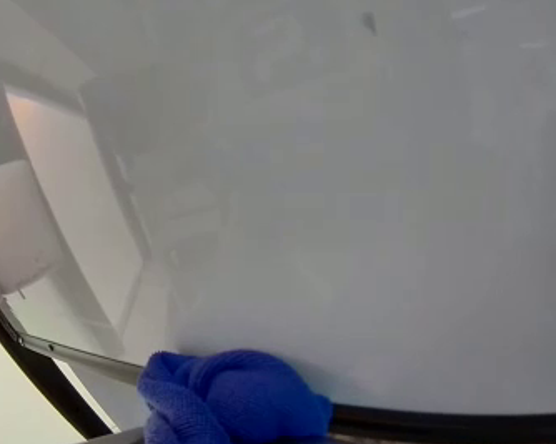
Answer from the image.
Operator: How far off is the point at (247, 438) from whoever took this picture?
Robot: 0.066 metres
Operator: How far is the point at (385, 128) to the blue cloth seen at (233, 393)?
Robot: 0.091 metres
Operator: Guess how far the blue cloth seen at (233, 393) is from the lens.
Robot: 0.073 metres
